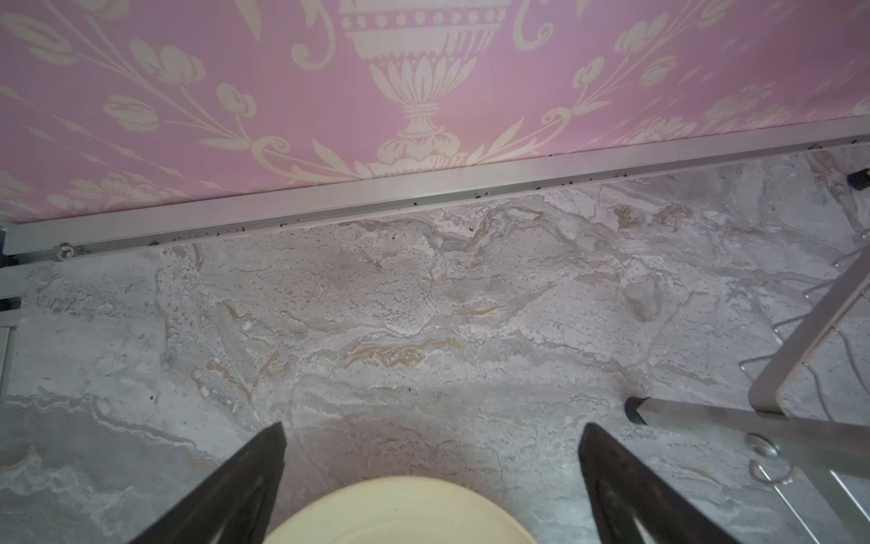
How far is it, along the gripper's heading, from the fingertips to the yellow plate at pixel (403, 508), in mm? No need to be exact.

36 mm.

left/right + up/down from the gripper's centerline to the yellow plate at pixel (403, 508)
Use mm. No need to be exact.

15 mm left / 104 mm down.

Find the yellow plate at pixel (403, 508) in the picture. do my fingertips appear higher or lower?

Higher.

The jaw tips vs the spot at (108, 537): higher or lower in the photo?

Higher.

